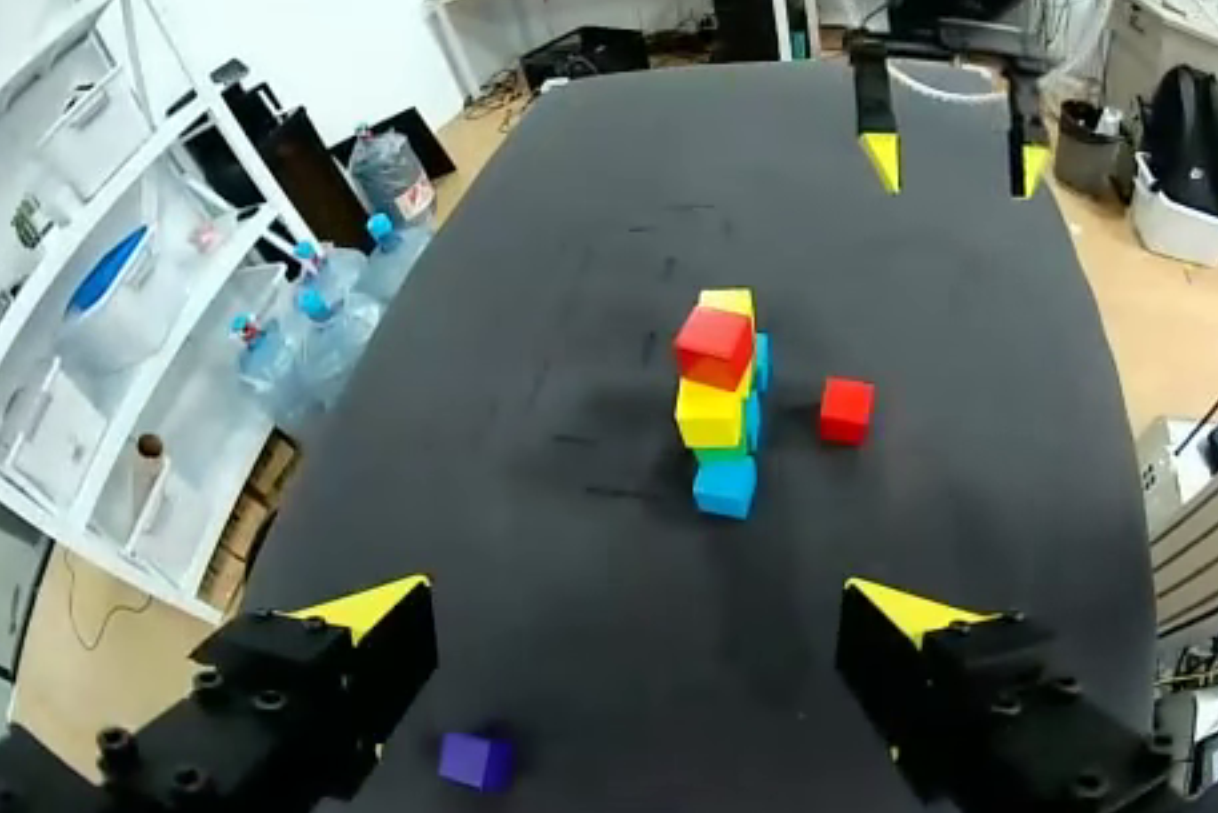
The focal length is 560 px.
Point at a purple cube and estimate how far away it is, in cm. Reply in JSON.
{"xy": [481, 763], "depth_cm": 25.0}
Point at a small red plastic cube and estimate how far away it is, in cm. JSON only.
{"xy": [848, 398], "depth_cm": 33.6}
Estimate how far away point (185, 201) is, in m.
1.425
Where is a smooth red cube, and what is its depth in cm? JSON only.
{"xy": [718, 342], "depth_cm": 27.2}
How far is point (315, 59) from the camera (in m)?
1.885
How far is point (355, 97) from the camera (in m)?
2.154
